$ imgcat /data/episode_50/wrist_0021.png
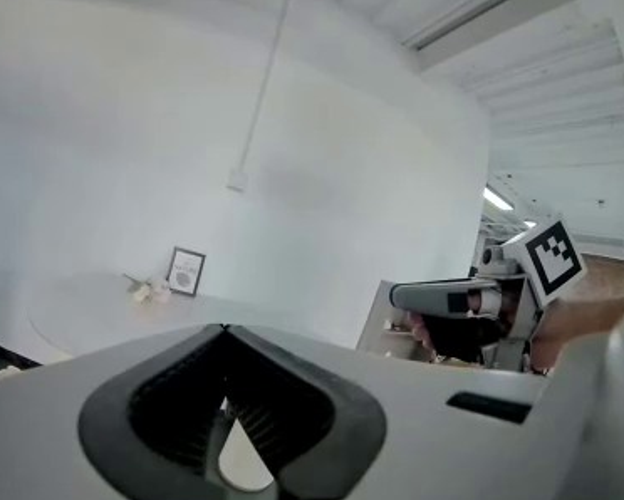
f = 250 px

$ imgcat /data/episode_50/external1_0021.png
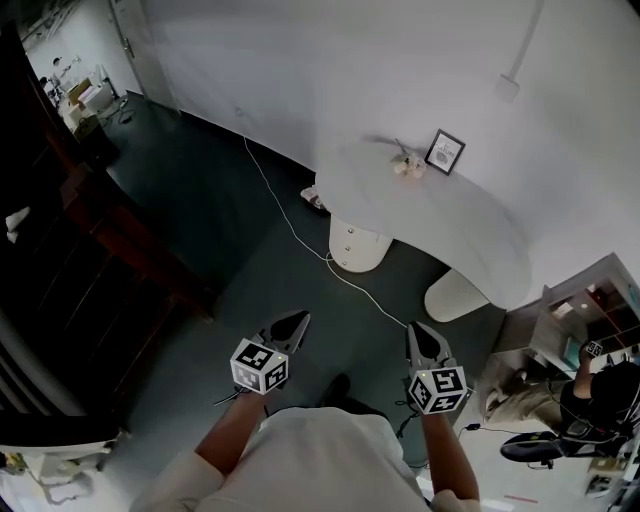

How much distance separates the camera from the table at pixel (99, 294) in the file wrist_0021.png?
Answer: 71.7 centimetres.
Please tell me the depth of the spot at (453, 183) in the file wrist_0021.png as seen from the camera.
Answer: 187.9 centimetres.
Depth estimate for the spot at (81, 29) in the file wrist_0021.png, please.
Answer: 59.0 centimetres.
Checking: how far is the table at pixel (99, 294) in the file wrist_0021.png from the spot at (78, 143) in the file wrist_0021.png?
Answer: 71.2 centimetres.
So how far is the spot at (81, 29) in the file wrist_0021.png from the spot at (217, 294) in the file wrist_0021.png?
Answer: 156.3 centimetres.
